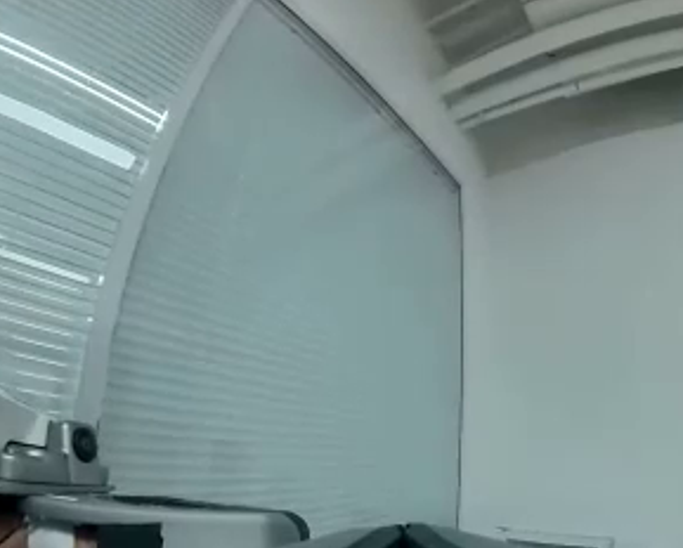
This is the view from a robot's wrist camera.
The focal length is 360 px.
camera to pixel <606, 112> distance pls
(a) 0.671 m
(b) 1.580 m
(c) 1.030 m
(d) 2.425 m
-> (b)
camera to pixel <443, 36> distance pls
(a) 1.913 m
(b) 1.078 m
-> (a)
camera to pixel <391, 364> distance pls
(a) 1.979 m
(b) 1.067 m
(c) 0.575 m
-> (b)
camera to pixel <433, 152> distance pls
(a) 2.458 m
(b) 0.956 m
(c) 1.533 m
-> (c)
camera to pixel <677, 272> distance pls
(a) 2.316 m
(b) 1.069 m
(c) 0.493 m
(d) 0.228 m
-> (b)
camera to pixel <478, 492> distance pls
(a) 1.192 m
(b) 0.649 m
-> (a)
